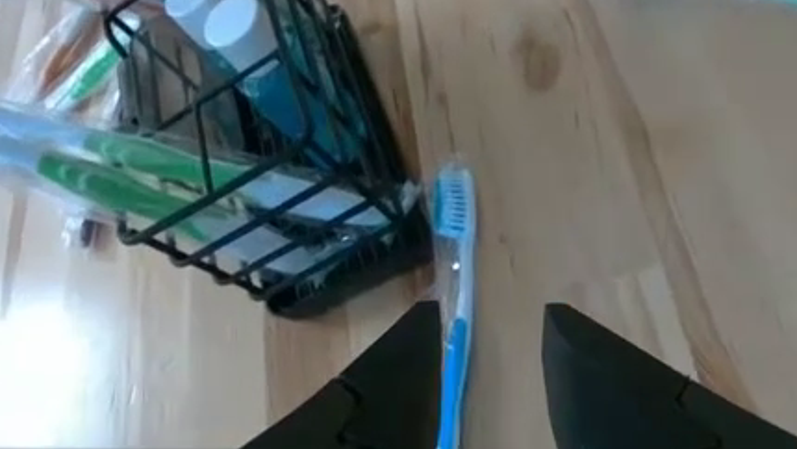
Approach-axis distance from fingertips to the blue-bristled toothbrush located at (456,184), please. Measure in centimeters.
It's 15.2 centimeters.
